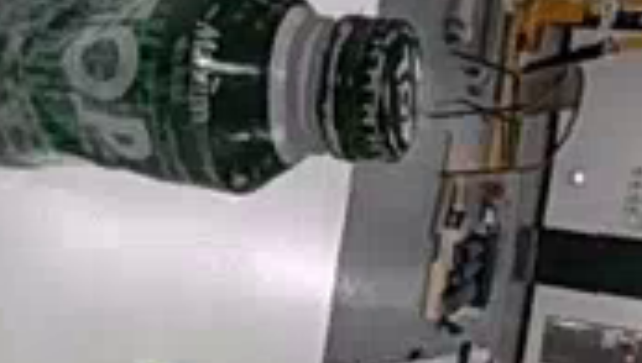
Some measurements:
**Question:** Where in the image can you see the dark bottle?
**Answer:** (x=128, y=68)

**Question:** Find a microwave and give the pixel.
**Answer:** Not in view.

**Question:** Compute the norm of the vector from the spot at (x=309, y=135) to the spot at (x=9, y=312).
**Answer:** 136 millimetres.

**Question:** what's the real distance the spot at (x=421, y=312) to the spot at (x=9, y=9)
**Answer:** 4762 millimetres.

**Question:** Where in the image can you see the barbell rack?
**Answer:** Not in this picture.

